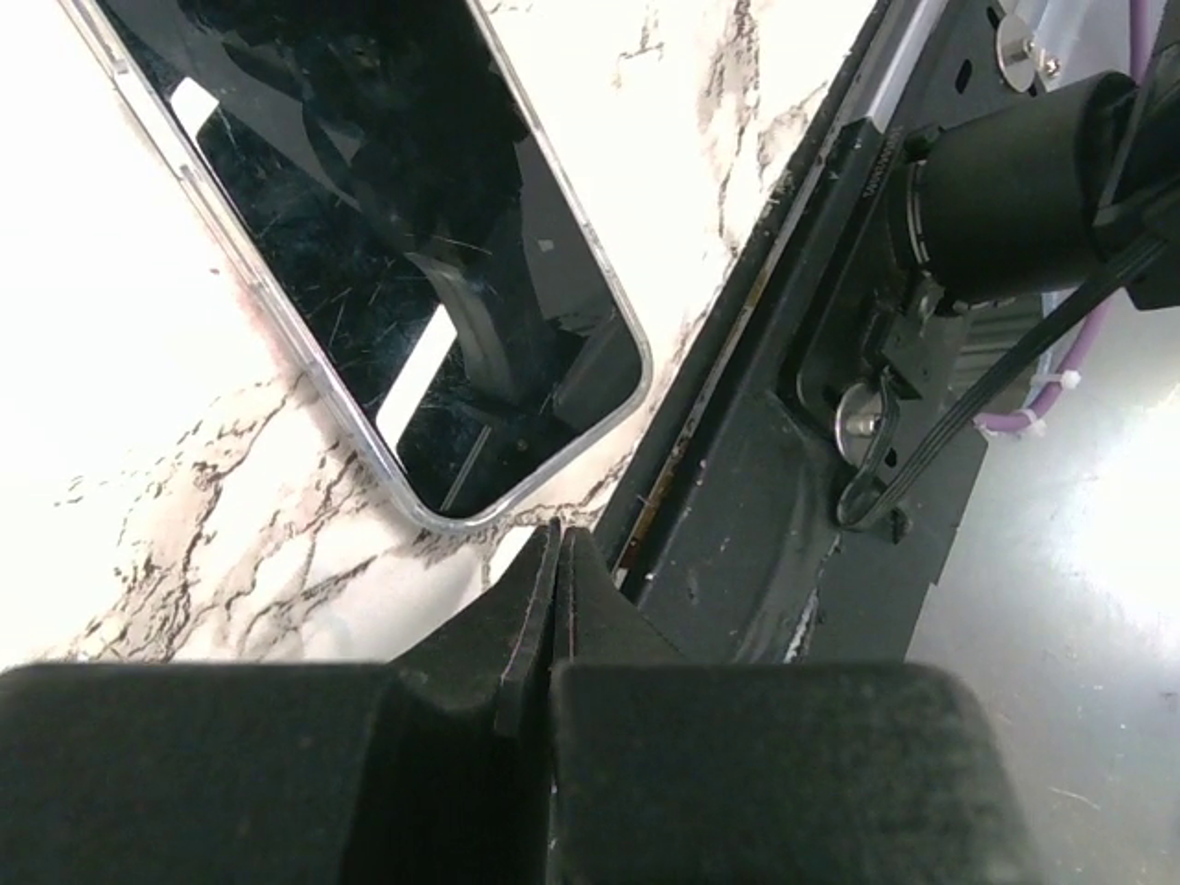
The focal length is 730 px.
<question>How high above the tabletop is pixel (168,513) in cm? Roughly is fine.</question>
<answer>0 centimetres</answer>
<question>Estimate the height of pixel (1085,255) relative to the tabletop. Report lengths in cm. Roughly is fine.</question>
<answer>6 centimetres</answer>
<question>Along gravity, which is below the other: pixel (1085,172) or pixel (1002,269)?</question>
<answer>Pixel (1002,269)</answer>
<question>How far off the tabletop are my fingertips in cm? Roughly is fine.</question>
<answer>3 centimetres</answer>
